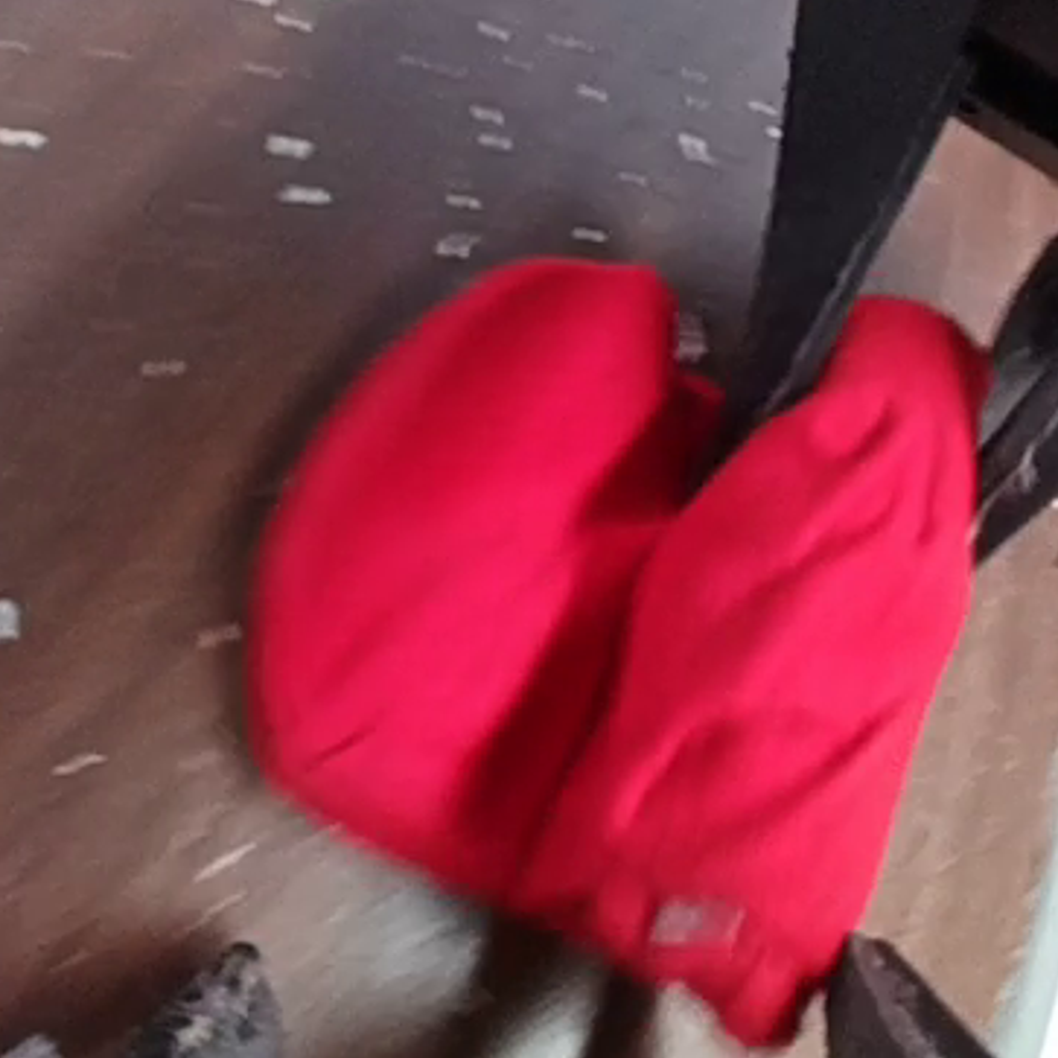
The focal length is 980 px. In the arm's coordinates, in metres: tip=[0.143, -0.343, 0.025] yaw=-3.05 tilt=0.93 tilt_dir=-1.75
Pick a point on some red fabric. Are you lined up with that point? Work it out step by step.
Red fabric: pixel (622, 703)
Where the gripper would land, going straight down: (497, 981)
Offset right in the picture ≈ 0.003 m
Offset up in the picture ≈ 0.029 m
Picture right, in the arm's axes = (cos(yaw), sin(yaw)) = (cos(-3.05), sin(-3.05)) = (-0.996, -0.091)
Picture up, in the arm's axes = (-sin(yaw), cos(yaw)) = (0.091, -0.996)
Move = offset right × picture right + offset up × picture up = 0.003 × (-0.996, -0.091) + 0.029 × (0.091, -0.996) = (0.000, -0.029) m
Target = tip + move = (0.143, -0.343) + (0.000, -0.029) = (0.143, -0.372) m
Distance to move = √(0.000² + (-0.029)²) = 0.029 m
Lined up (within 0.02 m)? 0.029 ≥ 0.02, so no
